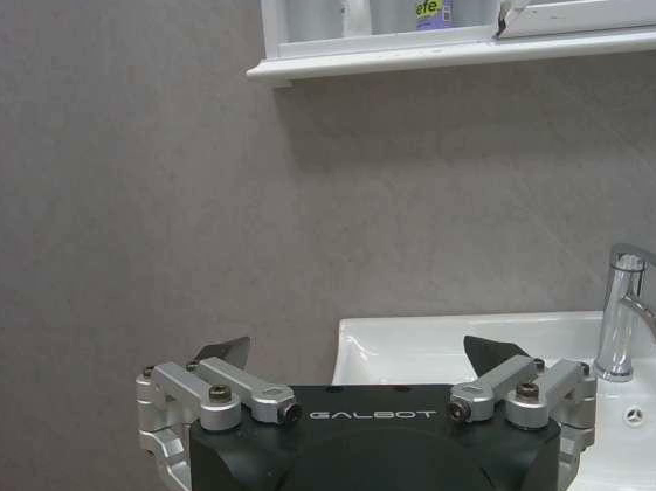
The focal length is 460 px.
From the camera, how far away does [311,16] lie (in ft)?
2.107

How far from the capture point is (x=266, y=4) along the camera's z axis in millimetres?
557

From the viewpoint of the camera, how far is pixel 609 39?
0.505 meters

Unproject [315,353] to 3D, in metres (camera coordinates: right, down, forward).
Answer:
(-0.021, 0.183, 0.781)

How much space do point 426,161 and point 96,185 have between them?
52.8cm

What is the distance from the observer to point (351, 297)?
0.747 m

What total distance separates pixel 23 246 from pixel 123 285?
187 millimetres

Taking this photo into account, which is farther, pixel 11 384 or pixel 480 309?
pixel 11 384

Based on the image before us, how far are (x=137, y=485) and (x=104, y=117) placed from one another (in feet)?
2.290

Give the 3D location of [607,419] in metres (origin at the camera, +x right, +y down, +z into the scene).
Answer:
(0.375, 0.233, 0.611)

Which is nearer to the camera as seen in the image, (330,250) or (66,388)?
(330,250)

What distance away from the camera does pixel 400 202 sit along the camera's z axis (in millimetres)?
698

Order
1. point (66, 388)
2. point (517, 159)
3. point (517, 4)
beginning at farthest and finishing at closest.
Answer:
point (66, 388) > point (517, 159) > point (517, 4)

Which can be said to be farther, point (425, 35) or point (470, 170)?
point (470, 170)

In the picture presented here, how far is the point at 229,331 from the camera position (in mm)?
789

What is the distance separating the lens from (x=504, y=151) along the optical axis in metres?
0.662

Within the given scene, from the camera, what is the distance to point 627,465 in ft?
1.972

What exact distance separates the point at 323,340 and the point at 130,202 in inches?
15.33

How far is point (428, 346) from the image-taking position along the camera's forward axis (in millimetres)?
707

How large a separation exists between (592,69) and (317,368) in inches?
24.23

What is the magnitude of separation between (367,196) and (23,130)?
564 millimetres

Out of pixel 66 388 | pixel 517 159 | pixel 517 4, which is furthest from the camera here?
pixel 66 388

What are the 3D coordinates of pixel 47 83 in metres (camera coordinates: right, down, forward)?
(-0.439, -0.254, 0.717)
